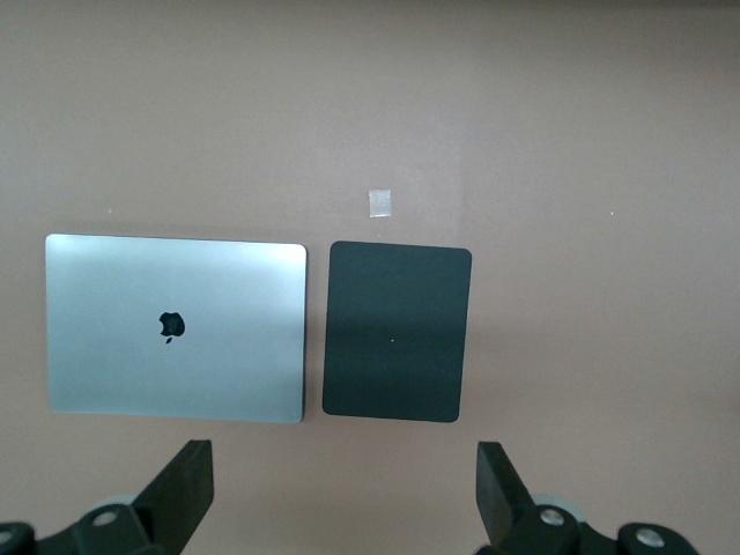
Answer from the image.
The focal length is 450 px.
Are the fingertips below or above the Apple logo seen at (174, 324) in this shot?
below
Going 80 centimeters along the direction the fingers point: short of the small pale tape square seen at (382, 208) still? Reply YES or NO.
NO
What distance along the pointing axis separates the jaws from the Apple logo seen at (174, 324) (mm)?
354 millimeters
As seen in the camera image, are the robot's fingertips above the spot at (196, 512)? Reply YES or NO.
YES
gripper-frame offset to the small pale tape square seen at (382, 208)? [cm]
right 1.9 centimeters, up 11.6 centimeters, forward 36.1 centimeters
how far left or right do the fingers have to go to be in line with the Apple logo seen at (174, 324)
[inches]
left 8.8 inches
